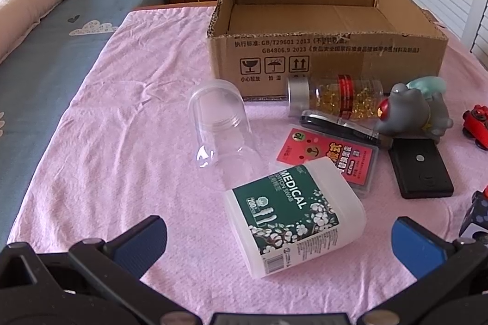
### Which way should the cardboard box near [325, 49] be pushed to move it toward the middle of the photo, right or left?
left

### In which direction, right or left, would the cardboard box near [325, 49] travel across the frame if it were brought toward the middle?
left

